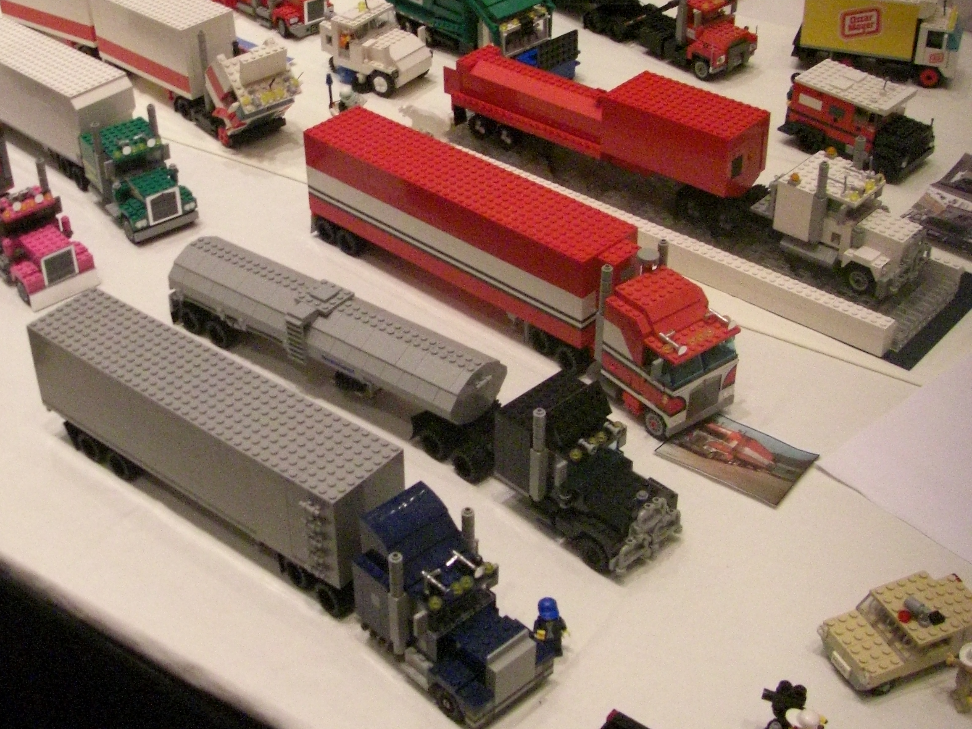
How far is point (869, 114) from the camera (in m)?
1.299
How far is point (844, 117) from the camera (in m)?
1.299
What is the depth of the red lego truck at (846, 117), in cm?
133.4
